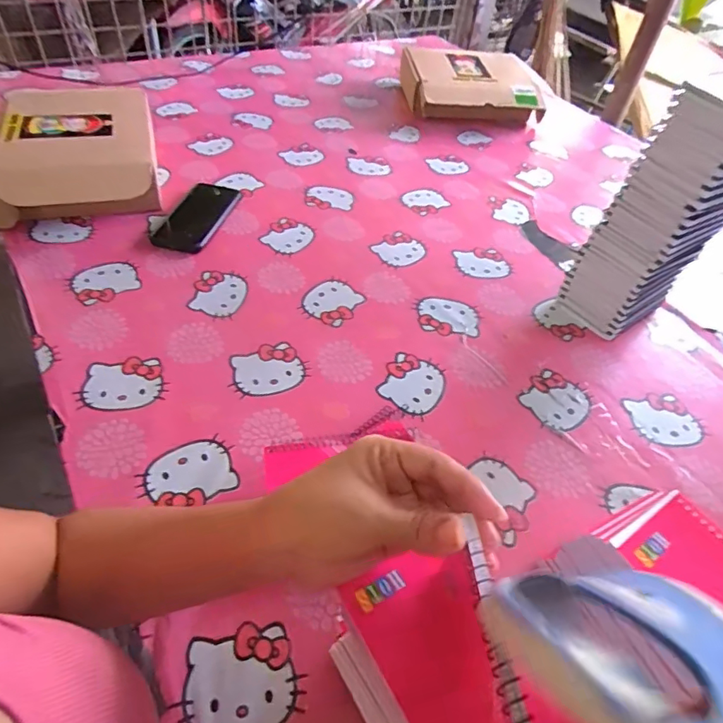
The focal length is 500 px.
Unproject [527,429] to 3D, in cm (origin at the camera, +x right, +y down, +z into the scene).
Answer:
(18.3, 7.5, 55.6)

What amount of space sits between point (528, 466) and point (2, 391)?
1753 mm

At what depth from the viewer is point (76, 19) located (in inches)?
43.99

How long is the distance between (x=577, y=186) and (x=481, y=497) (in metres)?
0.88

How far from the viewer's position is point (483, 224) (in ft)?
2.73

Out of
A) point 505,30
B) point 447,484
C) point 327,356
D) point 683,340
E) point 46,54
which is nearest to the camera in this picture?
point 447,484

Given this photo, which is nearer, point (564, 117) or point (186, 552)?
point (186, 552)

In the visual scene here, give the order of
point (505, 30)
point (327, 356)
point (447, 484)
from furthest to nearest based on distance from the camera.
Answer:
point (505, 30) → point (327, 356) → point (447, 484)

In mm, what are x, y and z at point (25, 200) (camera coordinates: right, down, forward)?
(-432, -208, 649)

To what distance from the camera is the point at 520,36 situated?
1.69 metres

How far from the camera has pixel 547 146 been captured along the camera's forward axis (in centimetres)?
108.5

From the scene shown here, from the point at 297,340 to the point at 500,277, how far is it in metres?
0.33

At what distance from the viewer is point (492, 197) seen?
89.5 cm

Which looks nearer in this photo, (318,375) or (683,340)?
(318,375)

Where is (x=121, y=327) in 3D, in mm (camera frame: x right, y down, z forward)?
(-288, -40, 604)

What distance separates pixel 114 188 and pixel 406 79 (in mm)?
771

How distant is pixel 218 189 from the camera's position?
0.82m

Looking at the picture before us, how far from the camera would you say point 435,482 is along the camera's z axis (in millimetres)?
263

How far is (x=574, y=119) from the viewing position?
3.950ft

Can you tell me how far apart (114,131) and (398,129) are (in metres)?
0.54

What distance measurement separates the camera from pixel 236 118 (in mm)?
1008

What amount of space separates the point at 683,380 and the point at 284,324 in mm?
503

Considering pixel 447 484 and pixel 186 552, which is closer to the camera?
pixel 447 484
